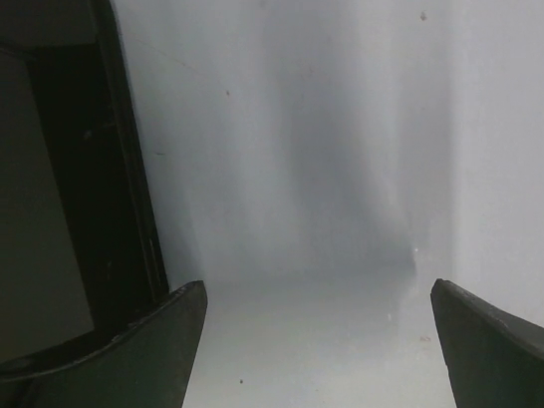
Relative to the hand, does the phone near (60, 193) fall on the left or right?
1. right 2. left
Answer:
2. left
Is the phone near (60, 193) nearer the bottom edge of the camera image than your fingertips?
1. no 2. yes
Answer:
1. no
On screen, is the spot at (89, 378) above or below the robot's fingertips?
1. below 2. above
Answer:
1. below
